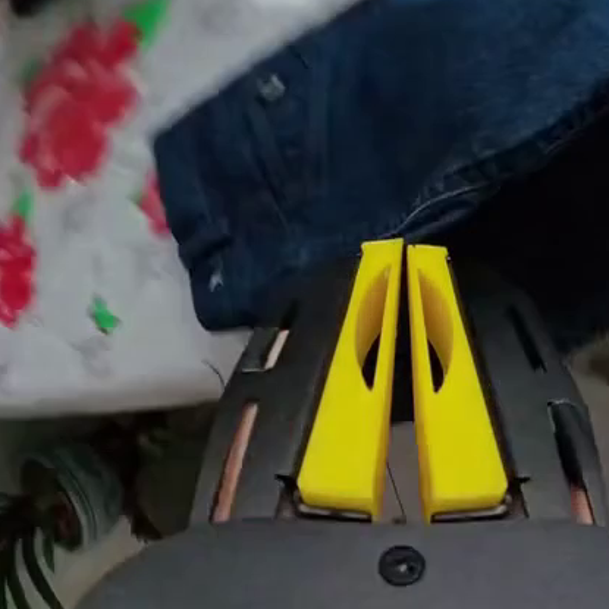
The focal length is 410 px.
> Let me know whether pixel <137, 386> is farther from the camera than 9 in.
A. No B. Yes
B. Yes
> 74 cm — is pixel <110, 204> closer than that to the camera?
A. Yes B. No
A. Yes
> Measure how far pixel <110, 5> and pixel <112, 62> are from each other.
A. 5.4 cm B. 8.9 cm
B. 8.9 cm
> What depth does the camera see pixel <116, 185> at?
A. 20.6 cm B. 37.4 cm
B. 37.4 cm
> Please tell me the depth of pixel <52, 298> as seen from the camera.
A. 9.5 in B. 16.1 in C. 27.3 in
B. 16.1 in
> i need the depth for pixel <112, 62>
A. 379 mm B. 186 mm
A. 379 mm
